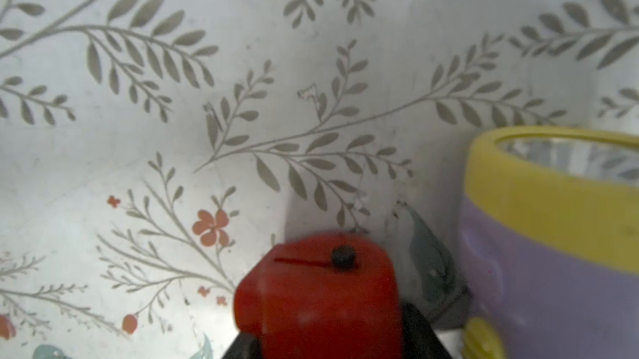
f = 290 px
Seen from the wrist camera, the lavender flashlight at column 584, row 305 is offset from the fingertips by 0.037 m to the right.
